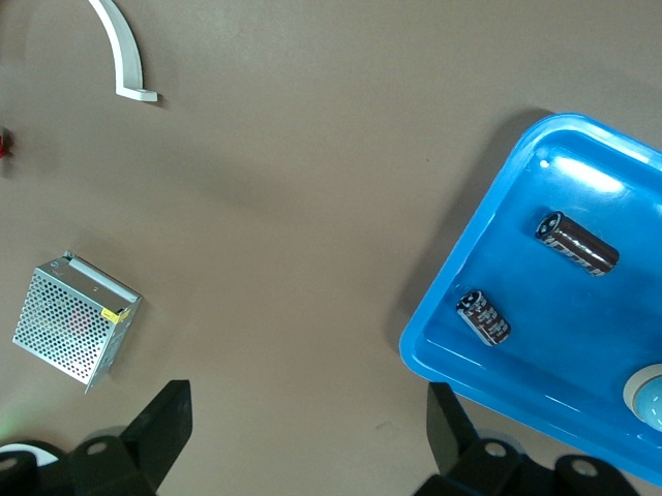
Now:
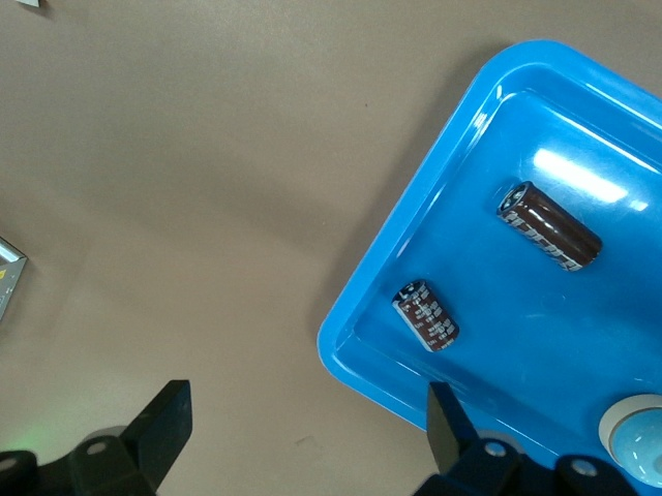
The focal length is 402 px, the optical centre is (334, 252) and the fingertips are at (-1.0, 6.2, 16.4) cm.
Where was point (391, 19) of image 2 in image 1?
[444, 94]
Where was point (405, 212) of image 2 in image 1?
[468, 241]
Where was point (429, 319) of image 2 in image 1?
[489, 321]
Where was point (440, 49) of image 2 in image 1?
[485, 114]
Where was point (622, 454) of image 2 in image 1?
[643, 411]
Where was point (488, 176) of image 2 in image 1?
[526, 207]
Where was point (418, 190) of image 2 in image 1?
[477, 225]
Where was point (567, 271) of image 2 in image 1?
[593, 276]
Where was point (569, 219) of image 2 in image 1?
[594, 239]
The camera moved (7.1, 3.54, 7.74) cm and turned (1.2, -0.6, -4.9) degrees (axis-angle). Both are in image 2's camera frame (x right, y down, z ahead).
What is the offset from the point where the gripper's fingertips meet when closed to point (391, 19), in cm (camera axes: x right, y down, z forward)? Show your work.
In image 1: (444, 94)
Lens distortion: small
Without the rotation = (444, 94) rotated by (-1.2, 0.6, 4.9) degrees = (460, 113)
Disparity in y = 113 − 19 = 94 px
Pixels from centre = 113 − 252 = -139 px
Depth = (focal length × move down − pixels from centre × move ahead) ÷ disparity = (402 × 3.54 − (-139) × 7.74) ÷ 94 = (1423.08 − (-1075.86)) ÷ 94 = 2498.94 ÷ 94 = 26.6 cm
Right of the camera ≈ 3.8 cm
Down from the camera ≈ -15.6 cm
From the fingertips = (right, down, depth) − fingertips = (3.8, -15.6, 26.6) − (-1.0, 6.2, 16.4) = (4.8, -21.8, 10.2) cm
Between the fingers? no
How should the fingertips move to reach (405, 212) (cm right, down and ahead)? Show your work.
In image 1: (468, 241)
Lens distortion: small
Without the rotation = (468, 241) rotated by (-1.2, 0.6, 4.9) degrees = (473, 261)
Disparity in x = 473 − 405 = 68 px
Pixels from centre = 473 − 334 = 139 px
Depth = (focal length × move right − pixels from centre × move ahead) ÷ disparity = (402 × 7.1 − 139 × 7.74) ÷ 68 = (2854.2 − 1075.86) ÷ 68 = 1778.34 ÷ 68 = 26.2 cm
Right of the camera = (x − centre x) × depth ÷ focal length = (405 − 334) × 26.2 ÷ 402 = 4.6 cm
Down from the camera = (y − centre y) × depth ÷ focal length = (212 − 252) × 26.2 ÷ 402 = -2.6 cm
From the fingertips = (right, down, depth) − fingertips = (4.6, -2.6, 26.2) − (-1.0, 6.2, 16.4) = (5.6, -8.8, 9.8) cm
Between the fingers? no
